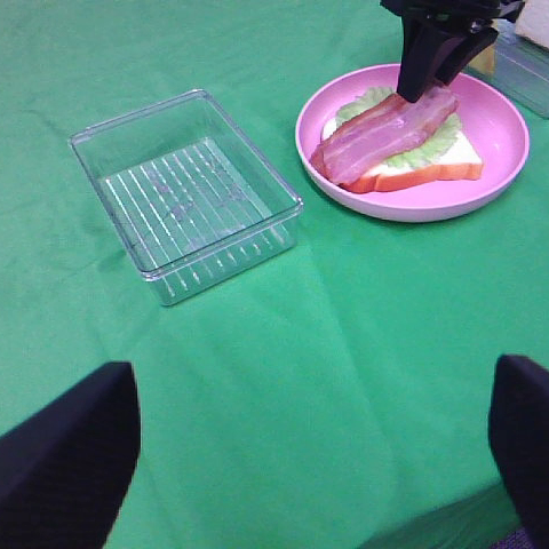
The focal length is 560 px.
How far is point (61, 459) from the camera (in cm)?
8.7
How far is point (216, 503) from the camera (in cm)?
34.3
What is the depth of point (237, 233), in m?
0.419
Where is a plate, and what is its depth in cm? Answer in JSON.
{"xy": [493, 122], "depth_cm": 54.6}
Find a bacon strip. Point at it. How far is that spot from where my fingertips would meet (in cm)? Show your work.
Where the fingertips would meet: pixel (312, 397), depth ~ 12.1 cm
Bacon strip: pixel (391, 128), depth ~ 51.4 cm
Forward = object depth - fingertip depth = 51.4 - 12.1 = 39.3 cm
Right of the fingertips ~ 7.2 cm
Down from the fingertips ~ -14.2 cm
Distance = sqrt(forward**2 + right**2 + down**2) = sqrt(39.3**2 + 7.2**2 + (-14.2)**2) = 42.4 cm
